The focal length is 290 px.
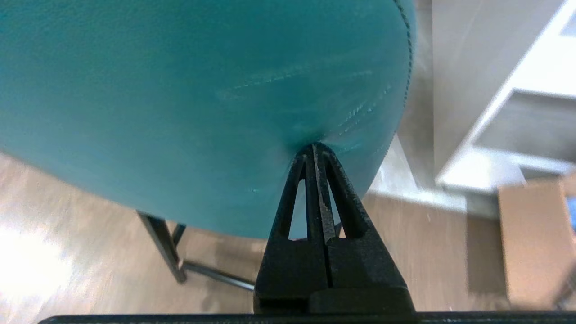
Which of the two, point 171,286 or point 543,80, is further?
point 171,286

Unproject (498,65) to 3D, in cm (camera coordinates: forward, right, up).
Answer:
(60.1, 43.5, 20.7)

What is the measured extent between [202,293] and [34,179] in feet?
2.471

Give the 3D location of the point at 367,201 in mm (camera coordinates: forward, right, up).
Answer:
(924, 247, -116)

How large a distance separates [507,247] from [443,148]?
1.066ft

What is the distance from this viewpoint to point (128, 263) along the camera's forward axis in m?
0.841

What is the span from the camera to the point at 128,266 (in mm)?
836

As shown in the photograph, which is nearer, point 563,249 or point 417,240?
point 563,249

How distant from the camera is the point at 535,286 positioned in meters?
0.595

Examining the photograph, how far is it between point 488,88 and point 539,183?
296mm

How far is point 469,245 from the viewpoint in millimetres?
828

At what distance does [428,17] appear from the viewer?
148.5 cm

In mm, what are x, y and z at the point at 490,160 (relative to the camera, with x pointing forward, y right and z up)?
(849, 590, 12)

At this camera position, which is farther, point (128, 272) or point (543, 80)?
point (128, 272)

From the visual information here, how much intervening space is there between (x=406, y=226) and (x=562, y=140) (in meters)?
0.547

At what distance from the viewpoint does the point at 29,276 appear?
83.4 cm

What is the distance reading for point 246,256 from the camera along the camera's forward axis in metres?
0.837

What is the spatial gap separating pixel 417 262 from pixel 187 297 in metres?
0.636

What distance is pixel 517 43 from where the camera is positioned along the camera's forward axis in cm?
53.6

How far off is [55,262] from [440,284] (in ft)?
3.592

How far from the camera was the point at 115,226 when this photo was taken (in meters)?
0.903
